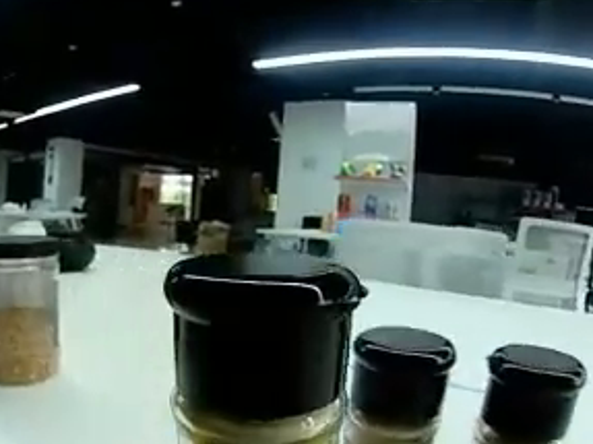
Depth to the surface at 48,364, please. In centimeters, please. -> About 31.2 centimeters.
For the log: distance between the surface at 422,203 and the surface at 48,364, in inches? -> Just about 204.6 inches.
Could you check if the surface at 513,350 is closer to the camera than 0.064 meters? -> no
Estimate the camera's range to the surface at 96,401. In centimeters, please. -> About 29.0 centimeters.
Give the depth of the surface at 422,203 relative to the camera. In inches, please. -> 204.4 inches or so.
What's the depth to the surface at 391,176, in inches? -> That's 160.2 inches.
